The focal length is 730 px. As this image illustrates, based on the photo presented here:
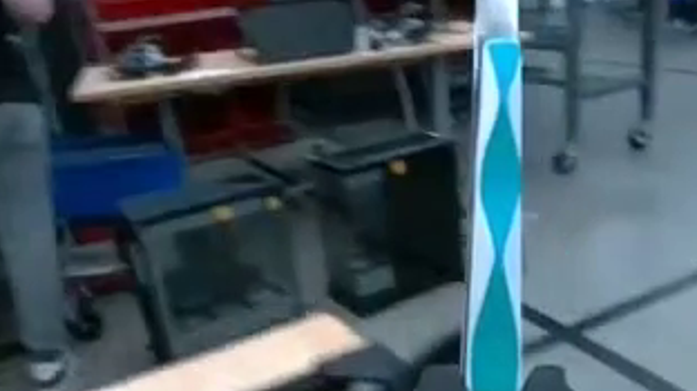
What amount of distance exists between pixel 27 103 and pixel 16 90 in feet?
0.168

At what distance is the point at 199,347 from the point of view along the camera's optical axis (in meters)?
2.212

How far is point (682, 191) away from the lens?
125.78 inches

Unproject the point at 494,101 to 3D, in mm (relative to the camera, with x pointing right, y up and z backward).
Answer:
(21, 13, -101)

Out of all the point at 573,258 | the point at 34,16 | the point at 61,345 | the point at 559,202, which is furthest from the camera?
the point at 559,202

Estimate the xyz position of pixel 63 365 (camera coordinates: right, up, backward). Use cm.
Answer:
(-86.3, -52.2, -223.9)

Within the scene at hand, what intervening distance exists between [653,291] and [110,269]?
1.916 m

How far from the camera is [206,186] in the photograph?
230.1 cm

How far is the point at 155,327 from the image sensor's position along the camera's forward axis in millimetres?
2223

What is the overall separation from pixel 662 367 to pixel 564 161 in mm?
1777

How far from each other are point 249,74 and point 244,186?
0.691 metres

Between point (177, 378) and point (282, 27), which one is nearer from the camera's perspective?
point (177, 378)

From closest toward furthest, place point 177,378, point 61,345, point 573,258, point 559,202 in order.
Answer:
point 177,378 → point 61,345 → point 573,258 → point 559,202

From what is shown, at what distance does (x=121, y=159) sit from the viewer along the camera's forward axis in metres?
2.627

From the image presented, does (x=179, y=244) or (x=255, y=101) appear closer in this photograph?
(x=179, y=244)

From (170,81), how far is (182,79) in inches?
1.67

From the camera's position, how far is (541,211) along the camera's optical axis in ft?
10.365

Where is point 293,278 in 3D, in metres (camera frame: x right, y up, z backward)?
(-0.175, -0.276, -2.391)

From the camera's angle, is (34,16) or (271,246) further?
(271,246)

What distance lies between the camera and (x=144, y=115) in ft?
10.900

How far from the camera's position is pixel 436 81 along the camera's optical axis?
3350mm

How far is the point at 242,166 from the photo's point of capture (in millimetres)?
3316

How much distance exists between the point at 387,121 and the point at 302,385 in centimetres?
291.9
